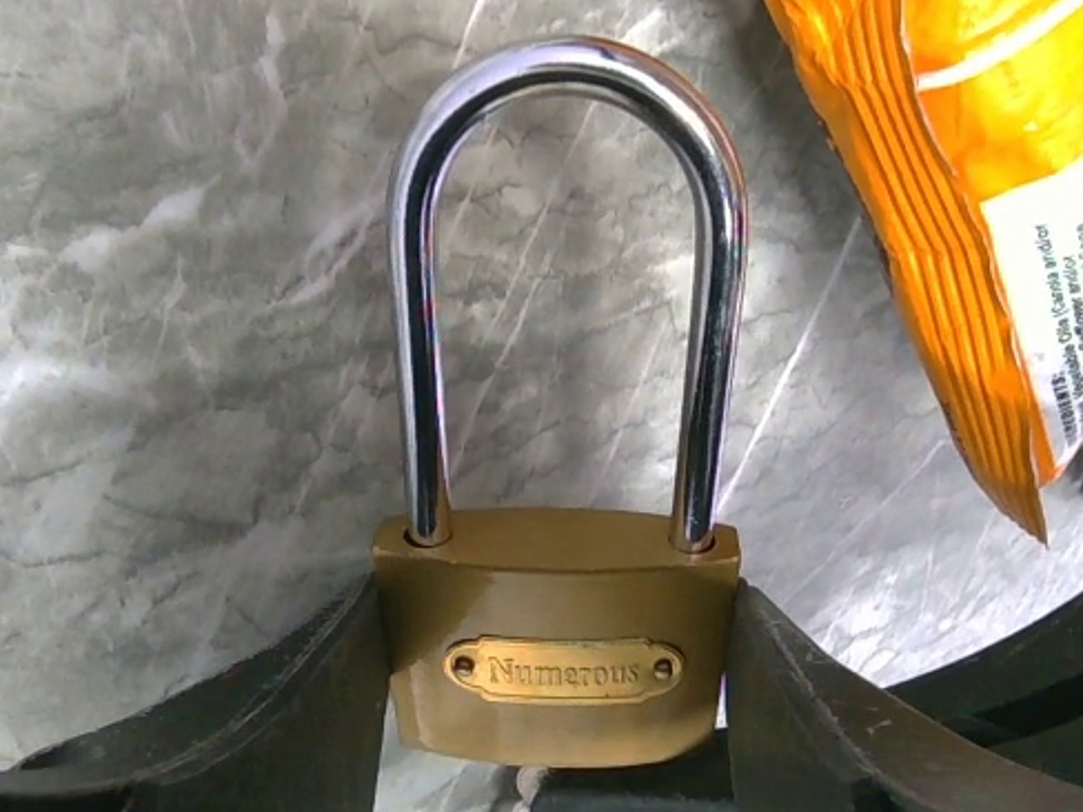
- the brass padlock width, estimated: 0.046 metres
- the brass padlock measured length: 0.108 metres
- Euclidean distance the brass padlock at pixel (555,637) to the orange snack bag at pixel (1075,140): 0.105 metres
